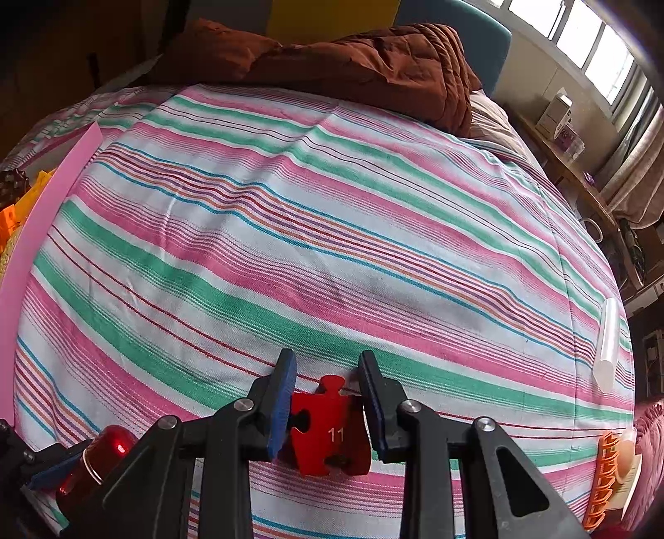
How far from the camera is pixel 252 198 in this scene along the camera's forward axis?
152 millimetres

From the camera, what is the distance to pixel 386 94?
0.780 ft

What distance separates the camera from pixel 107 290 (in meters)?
0.106

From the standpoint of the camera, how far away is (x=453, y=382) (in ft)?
0.406

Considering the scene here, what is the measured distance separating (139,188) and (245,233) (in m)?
0.101

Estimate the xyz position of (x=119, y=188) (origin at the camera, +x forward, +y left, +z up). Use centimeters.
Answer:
(13.6, 15.8, 7.8)

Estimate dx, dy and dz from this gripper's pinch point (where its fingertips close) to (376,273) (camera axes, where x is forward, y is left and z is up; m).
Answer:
(0.016, -0.028, 0.046)

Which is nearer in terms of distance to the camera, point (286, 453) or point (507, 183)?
point (286, 453)

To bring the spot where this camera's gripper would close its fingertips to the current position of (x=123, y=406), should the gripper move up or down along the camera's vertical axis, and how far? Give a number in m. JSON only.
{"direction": "down", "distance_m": 0.020}

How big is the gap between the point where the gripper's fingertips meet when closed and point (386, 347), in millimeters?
31

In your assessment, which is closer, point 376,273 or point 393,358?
point 393,358

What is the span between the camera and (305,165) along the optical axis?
0.177m

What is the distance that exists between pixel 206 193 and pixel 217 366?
0.368 ft

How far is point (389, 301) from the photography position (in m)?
0.139

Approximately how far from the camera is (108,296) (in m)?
0.104

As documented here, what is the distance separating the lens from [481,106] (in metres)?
0.331

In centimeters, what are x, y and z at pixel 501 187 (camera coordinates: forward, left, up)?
(23.0, -20.4, 12.0)

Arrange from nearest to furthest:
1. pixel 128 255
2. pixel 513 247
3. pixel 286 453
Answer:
pixel 286 453
pixel 128 255
pixel 513 247

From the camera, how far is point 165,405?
0.298 ft

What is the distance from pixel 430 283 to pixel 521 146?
0.435 m

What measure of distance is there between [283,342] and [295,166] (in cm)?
13.0

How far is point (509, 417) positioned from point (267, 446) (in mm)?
150

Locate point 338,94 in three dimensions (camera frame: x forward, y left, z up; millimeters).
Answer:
(243, -15, 237)

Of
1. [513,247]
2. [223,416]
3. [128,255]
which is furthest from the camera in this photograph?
[513,247]

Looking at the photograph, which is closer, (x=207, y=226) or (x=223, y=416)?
(x=223, y=416)

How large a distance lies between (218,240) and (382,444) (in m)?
0.128

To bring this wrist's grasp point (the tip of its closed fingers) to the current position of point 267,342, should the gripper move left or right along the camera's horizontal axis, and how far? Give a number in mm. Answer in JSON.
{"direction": "left", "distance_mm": 29}
